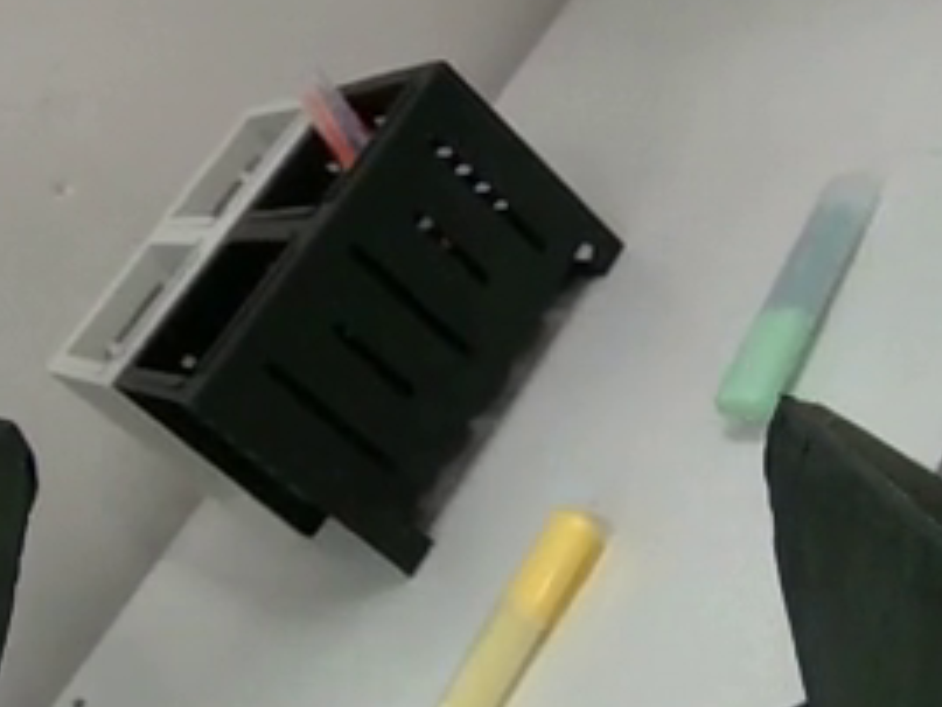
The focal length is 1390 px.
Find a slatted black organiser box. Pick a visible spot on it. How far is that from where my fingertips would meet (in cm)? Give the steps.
Where the fingertips would meet: pixel (396, 440), depth: about 14.9 cm
Slatted black organiser box: pixel (334, 358), depth: about 57.7 cm
Forward = object depth - fingertip depth = 57.7 - 14.9 = 42.8 cm
Right of the fingertips: about -4.1 cm
Down from the fingertips: about 2.1 cm
Straight-line distance = sqrt(forward^2 + right^2 + down^2) = sqrt(42.8^2 + (-4.1)^2 + 2.1^2) = 43.0 cm
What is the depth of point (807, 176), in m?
0.588
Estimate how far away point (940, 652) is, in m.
0.098
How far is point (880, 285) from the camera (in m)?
0.509
